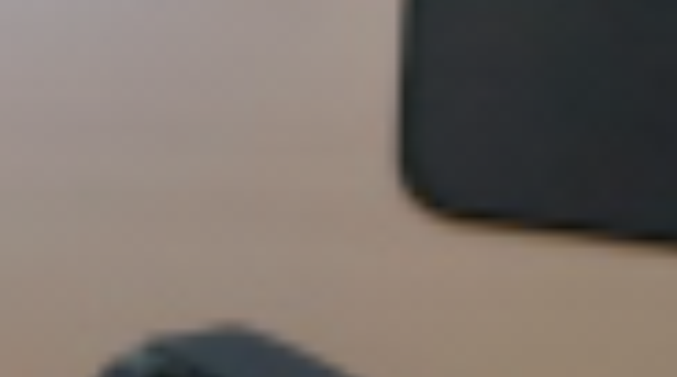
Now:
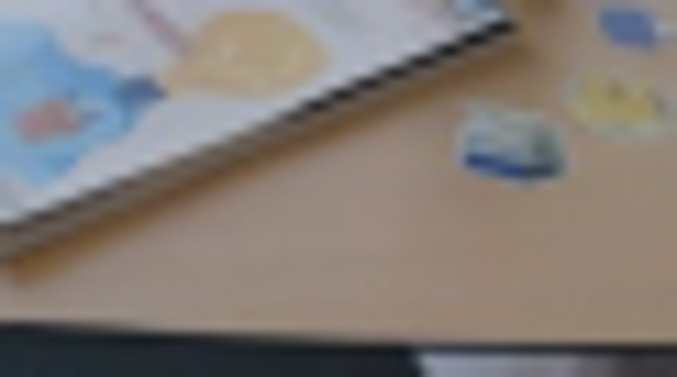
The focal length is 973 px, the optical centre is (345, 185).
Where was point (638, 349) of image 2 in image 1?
out of view
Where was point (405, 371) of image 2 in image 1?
out of view
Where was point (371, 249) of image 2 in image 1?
out of view
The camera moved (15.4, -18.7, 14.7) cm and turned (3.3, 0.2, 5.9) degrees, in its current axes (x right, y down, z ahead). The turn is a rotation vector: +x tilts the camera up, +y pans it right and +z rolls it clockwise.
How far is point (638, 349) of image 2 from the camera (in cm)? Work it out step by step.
Same point in image 1: out of view, so can't triangulate
Depth: about 32.9 cm
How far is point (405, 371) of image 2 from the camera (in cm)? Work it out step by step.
Same point in image 1: out of view, so can't triangulate
Depth: about 32.1 cm
